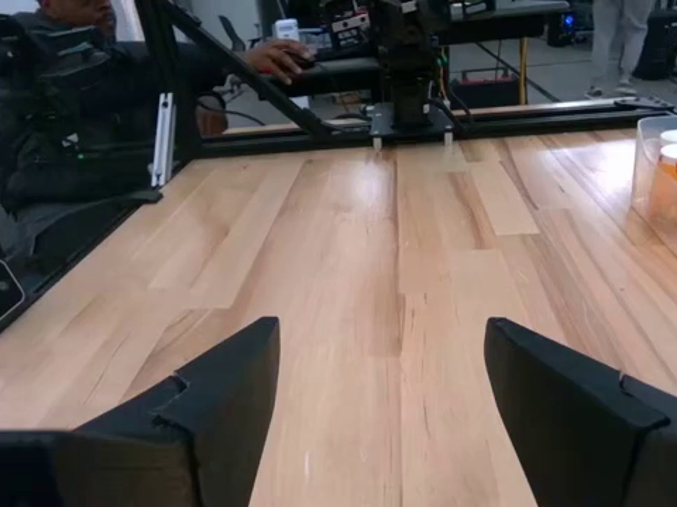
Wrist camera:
Input: Could you check which is nearer to the camera, the point at (312,355) or the point at (160,255)?
Output: The point at (312,355).
Input: Could you check which is nearer to the camera, the point at (90,258) or the point at (337,407)?
Output: The point at (337,407).
Input: Could you check which is nearer to the camera, the point at (246,264) or the point at (134,175)?
Output: The point at (246,264).
Input: Looking at this photo, what's the depth of the point at (624,251), in cm?
Output: 38.9 cm.
